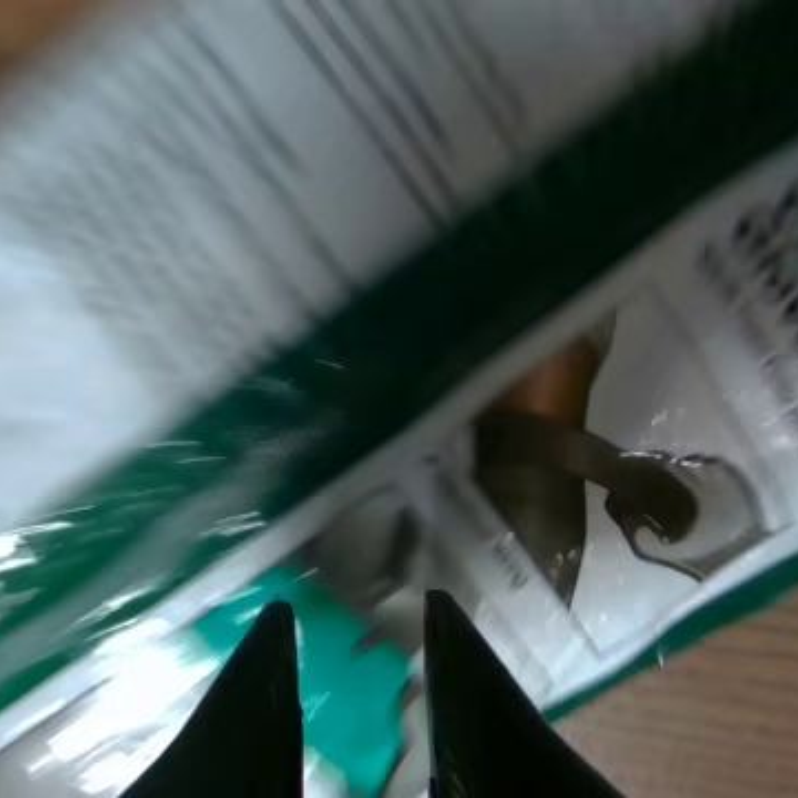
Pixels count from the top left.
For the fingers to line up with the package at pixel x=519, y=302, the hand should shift 3.0 cm right.
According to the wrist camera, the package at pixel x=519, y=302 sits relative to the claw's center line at 3.4 cm up.
